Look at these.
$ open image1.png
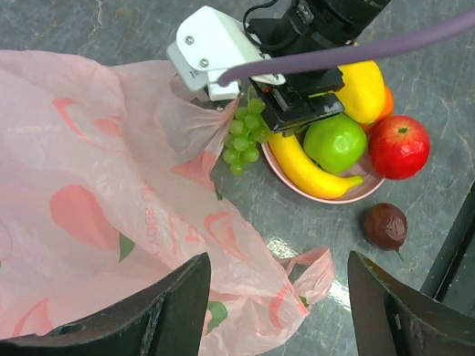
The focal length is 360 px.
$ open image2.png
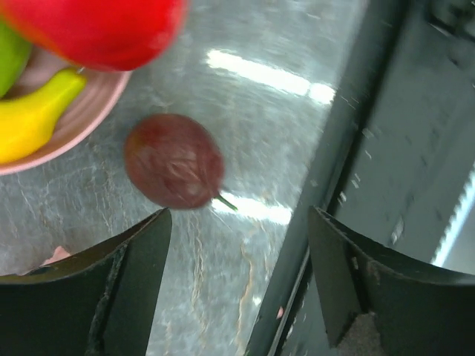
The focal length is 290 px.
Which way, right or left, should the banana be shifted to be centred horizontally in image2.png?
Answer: Right.
